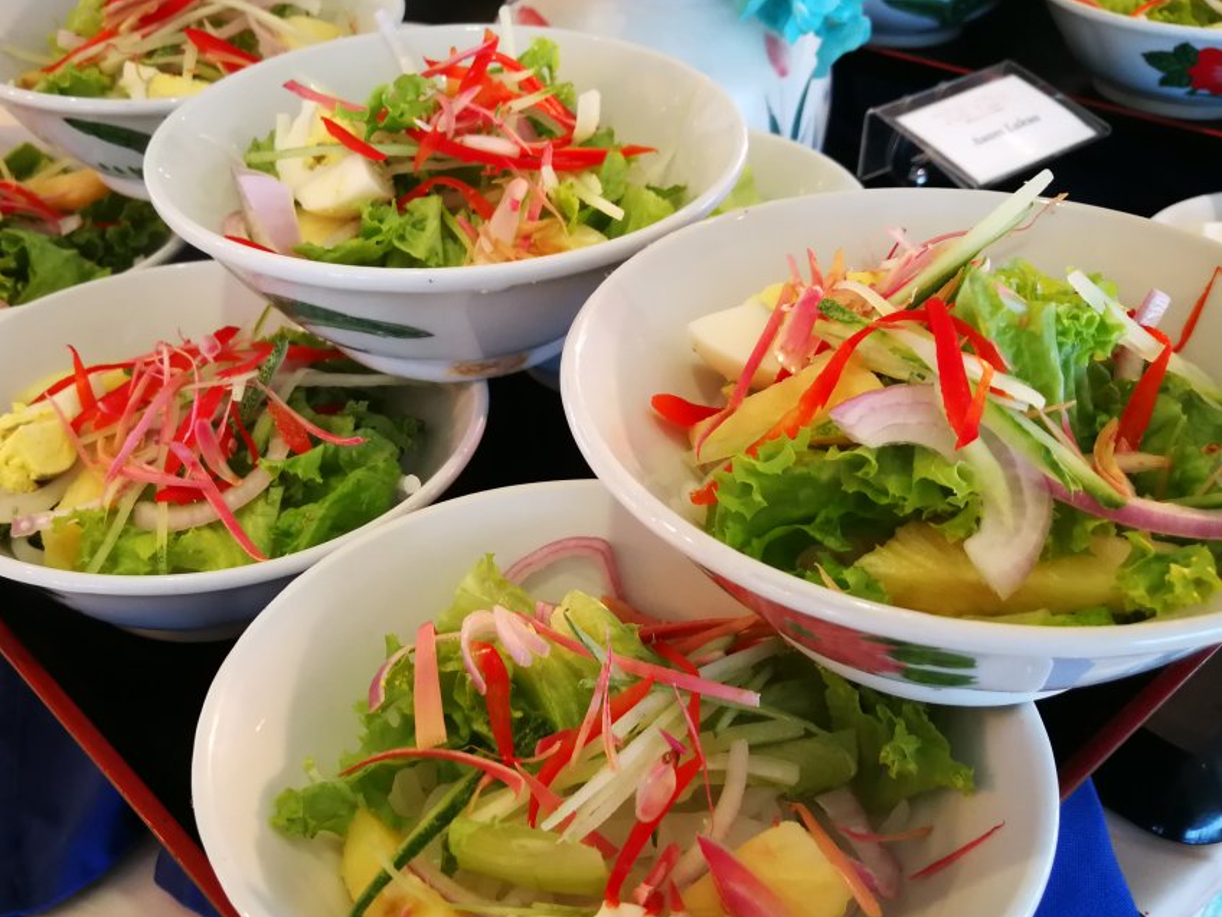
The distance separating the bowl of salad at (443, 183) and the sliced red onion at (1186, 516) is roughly 238 millimetres.
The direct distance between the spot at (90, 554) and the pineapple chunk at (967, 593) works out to 256 millimetres.
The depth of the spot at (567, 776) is 377 millimetres.
